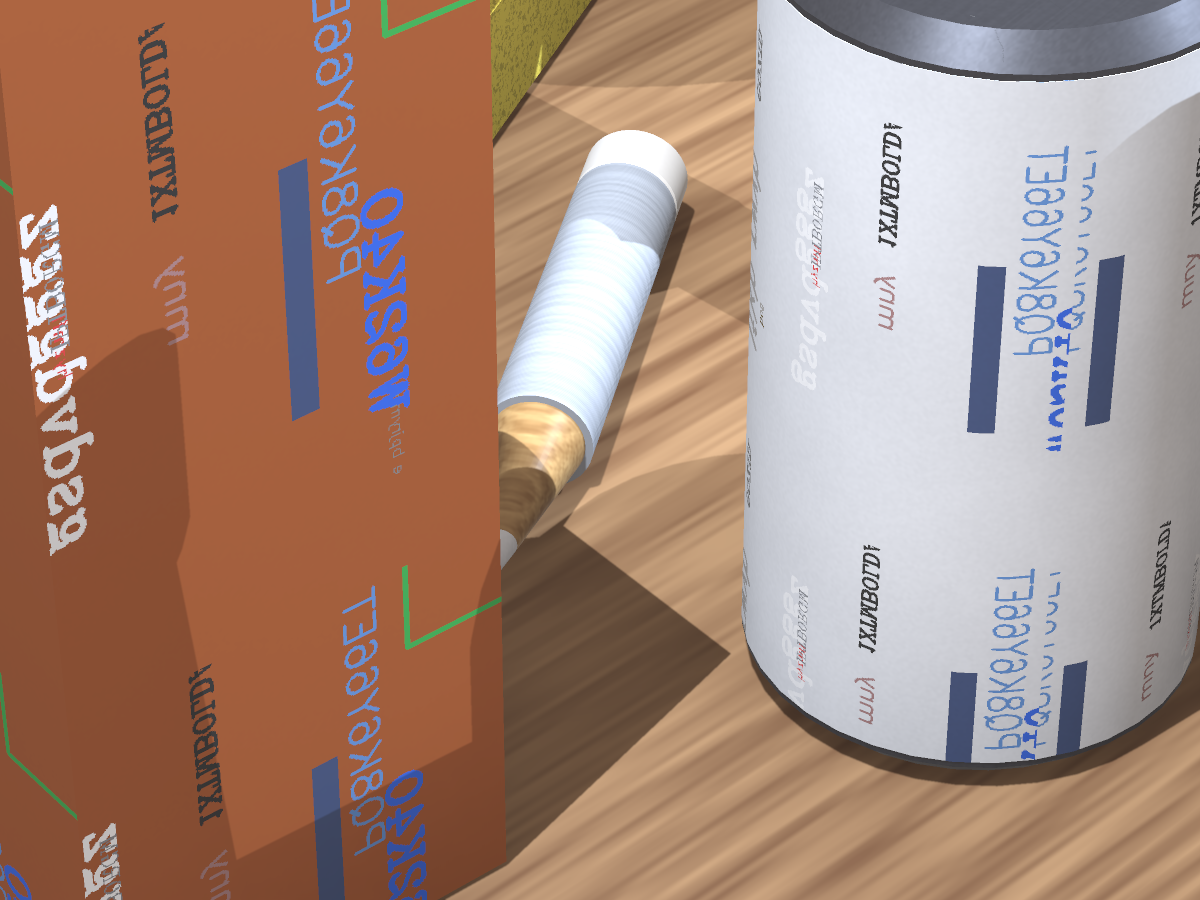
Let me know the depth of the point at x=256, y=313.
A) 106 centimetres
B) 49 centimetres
B

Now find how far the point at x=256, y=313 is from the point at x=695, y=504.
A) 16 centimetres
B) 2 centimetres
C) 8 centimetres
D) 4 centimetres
A

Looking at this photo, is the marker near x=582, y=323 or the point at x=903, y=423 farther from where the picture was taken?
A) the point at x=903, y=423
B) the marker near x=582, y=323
B

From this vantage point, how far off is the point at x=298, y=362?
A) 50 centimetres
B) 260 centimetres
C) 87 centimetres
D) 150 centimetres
A

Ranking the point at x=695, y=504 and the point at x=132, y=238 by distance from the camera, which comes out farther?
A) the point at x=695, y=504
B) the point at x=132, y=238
A

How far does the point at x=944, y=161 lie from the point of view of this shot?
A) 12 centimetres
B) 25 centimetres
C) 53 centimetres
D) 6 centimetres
C

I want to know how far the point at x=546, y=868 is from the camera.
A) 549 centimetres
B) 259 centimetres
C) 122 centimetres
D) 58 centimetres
D

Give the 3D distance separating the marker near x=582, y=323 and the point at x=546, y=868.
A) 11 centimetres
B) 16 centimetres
A

